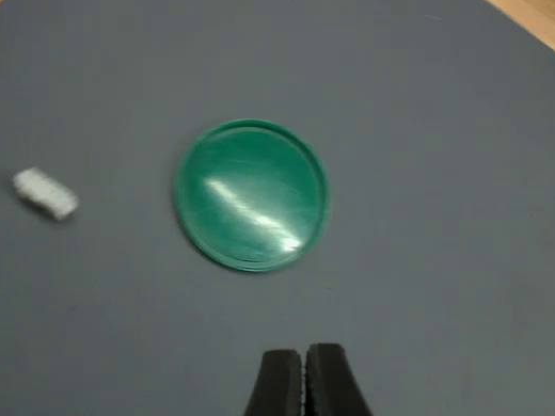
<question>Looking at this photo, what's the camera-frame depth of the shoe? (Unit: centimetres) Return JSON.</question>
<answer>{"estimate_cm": null}</answer>
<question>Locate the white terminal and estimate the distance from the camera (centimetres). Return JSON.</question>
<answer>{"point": [43, 192], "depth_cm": 33.7}</answer>
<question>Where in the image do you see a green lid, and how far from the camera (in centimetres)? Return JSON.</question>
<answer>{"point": [251, 194], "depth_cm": 36.9}</answer>
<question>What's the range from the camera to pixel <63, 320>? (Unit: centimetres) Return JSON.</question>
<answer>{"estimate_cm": 33.5}</answer>
